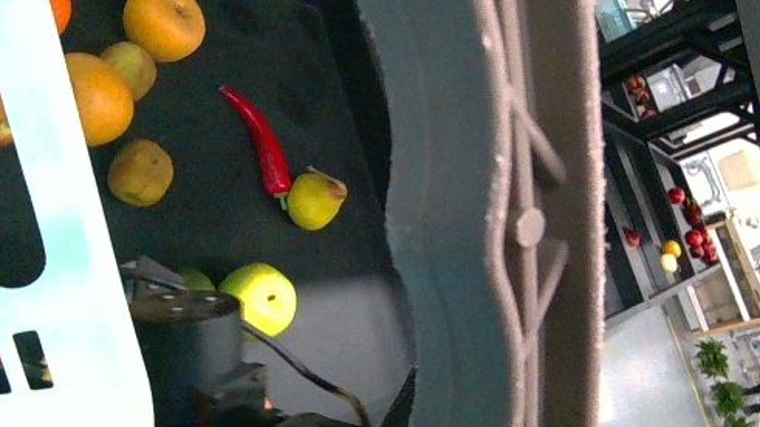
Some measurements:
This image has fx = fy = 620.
Prompt: From the viewpoint of the camera, is the yellow fruit at (140, 172) to the right or left of the red chili?
Response: Left

Prompt: Is the yellow fruit at (140, 172) too wide for a 0.1m grip?
Response: No

